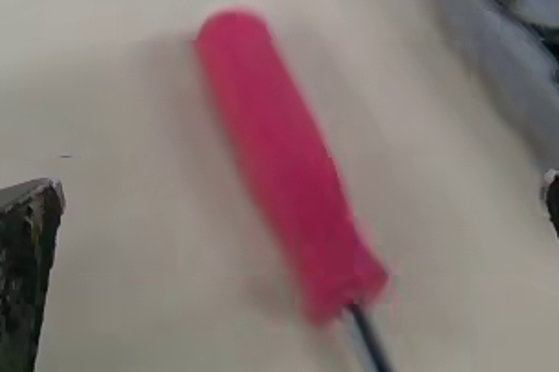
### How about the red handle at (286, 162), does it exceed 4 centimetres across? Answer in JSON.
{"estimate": false}

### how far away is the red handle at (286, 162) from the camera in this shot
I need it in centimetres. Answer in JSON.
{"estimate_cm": 17.2}

